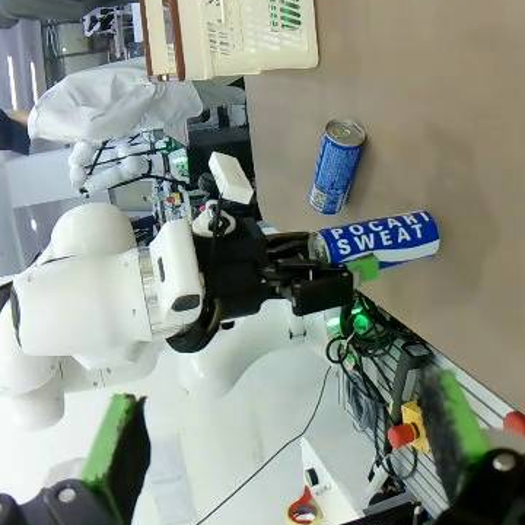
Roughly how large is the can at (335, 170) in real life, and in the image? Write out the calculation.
Real size ≈ 13.5 cm
Edge pixels: (325, 214), (348, 120)
Size in the image = √((348 − 325)² + (214 − 120)²) = 97 px
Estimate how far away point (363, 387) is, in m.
1.07
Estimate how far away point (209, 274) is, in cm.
46.2
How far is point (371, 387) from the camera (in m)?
1.04
